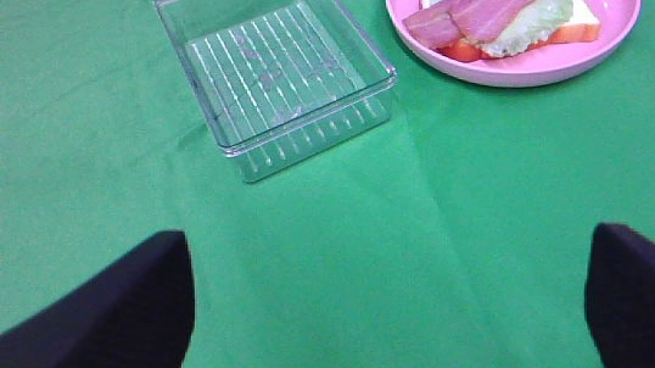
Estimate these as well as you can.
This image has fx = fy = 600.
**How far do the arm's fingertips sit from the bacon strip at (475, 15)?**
0.391m.

